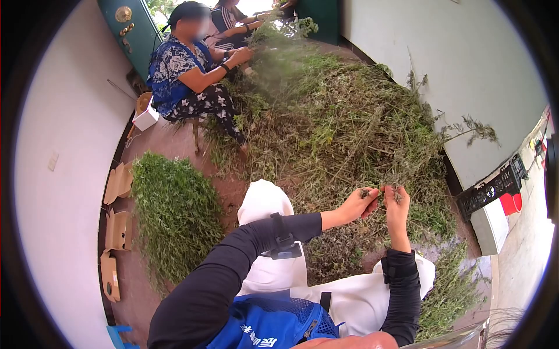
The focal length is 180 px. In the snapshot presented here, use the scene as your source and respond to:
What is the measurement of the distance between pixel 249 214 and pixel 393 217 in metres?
0.321

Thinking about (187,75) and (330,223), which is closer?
(330,223)

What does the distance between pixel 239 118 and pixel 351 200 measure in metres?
0.754

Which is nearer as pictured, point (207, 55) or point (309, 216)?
point (309, 216)

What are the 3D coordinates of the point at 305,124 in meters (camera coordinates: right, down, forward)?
(0.114, -0.343, 1.098)

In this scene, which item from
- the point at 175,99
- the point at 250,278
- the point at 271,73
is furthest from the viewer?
the point at 271,73

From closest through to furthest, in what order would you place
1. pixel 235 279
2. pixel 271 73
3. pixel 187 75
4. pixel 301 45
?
1. pixel 235 279
2. pixel 187 75
3. pixel 271 73
4. pixel 301 45

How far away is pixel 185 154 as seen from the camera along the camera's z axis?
1.253 m

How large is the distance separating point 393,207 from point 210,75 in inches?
37.63

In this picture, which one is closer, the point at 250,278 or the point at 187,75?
the point at 250,278

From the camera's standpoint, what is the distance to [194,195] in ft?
3.124

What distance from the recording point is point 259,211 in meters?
0.412

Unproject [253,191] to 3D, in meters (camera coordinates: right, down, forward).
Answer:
(-0.088, 0.033, 0.458)

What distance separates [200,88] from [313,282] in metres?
1.094

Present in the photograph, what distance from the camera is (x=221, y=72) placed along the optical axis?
0.776 metres

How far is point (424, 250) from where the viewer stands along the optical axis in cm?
71.7

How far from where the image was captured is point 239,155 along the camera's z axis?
112.5cm

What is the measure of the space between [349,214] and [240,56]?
950 millimetres

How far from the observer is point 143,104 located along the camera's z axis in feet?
4.910

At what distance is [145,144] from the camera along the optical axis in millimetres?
1513

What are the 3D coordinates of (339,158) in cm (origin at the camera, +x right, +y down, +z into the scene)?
(28.1, -11.0, 93.7)

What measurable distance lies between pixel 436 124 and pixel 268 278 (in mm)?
1240

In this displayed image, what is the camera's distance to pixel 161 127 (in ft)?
4.991
